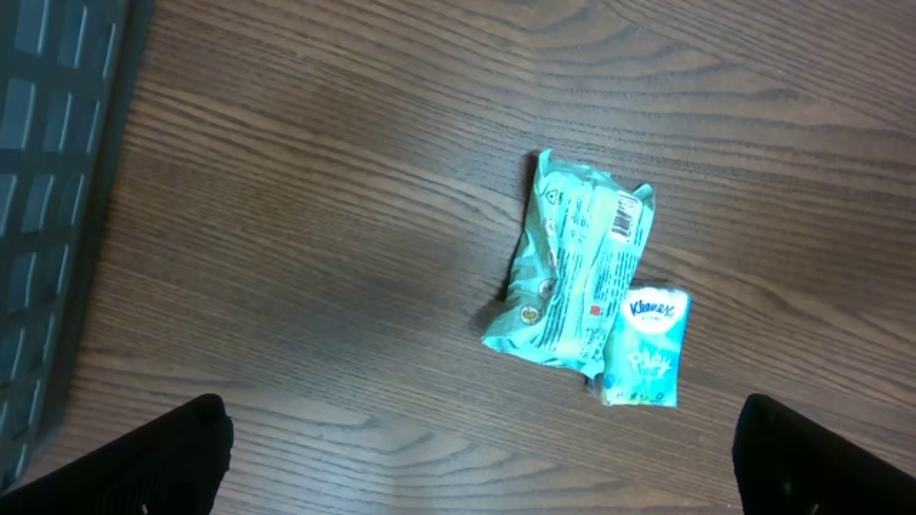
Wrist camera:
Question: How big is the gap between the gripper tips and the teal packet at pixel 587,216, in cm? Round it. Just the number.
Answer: 20

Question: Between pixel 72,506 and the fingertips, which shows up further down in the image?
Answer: pixel 72,506

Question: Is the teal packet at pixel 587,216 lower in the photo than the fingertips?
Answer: no

